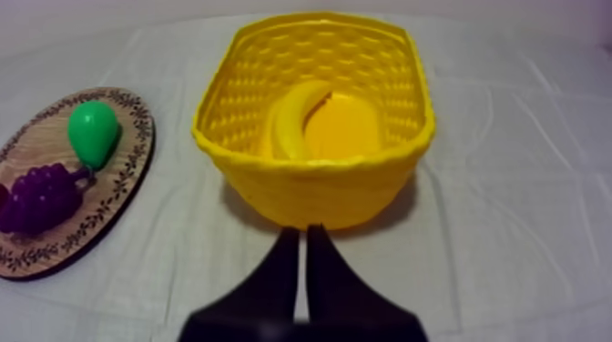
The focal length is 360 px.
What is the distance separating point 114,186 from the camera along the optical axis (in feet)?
1.083

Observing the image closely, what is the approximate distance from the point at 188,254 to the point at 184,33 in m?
0.424

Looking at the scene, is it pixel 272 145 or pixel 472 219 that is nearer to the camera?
pixel 472 219

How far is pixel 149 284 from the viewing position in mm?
272

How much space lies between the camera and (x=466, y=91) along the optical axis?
17.04 inches

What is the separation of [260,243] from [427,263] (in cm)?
14.5

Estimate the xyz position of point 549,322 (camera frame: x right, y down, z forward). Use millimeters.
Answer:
(203, 131, 238)

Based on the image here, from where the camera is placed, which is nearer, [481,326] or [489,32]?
[481,326]

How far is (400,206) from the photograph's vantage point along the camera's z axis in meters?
0.321

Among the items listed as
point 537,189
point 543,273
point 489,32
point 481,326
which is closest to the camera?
point 481,326

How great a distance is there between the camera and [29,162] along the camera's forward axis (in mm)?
372

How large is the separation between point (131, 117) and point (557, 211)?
1.663 feet

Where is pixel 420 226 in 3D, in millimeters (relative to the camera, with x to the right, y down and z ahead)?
(94, 48, 307)

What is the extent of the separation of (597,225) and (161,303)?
17.39 inches

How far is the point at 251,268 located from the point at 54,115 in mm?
403

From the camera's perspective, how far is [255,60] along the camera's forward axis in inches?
14.46

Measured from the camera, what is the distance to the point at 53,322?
23.9 cm

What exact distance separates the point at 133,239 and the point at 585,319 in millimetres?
430

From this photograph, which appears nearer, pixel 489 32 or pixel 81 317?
pixel 81 317

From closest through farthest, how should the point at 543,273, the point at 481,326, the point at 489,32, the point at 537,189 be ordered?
the point at 481,326, the point at 543,273, the point at 537,189, the point at 489,32

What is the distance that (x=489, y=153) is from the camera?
362 millimetres

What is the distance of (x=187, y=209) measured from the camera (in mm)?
322

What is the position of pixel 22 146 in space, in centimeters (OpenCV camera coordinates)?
(-43.0, -3.7, 38.7)
